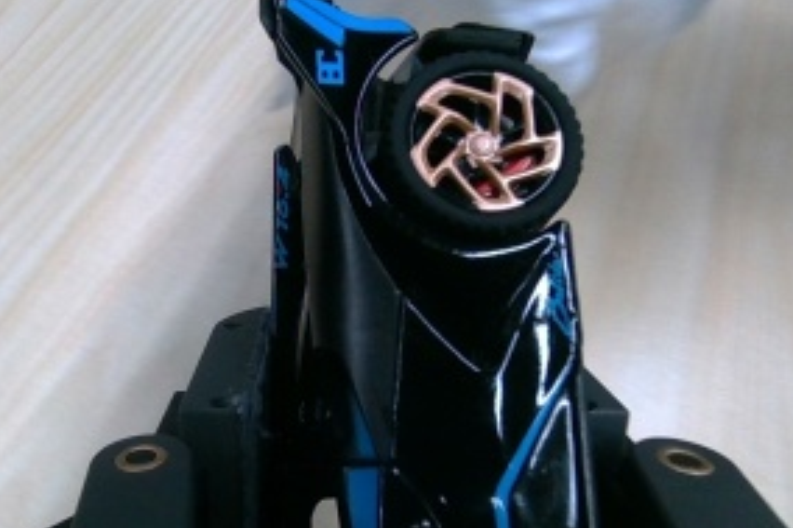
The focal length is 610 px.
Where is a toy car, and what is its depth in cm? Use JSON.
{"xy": [425, 420], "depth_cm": 6.9}
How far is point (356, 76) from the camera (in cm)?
7.4
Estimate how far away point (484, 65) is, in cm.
7.0
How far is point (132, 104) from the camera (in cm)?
20.9
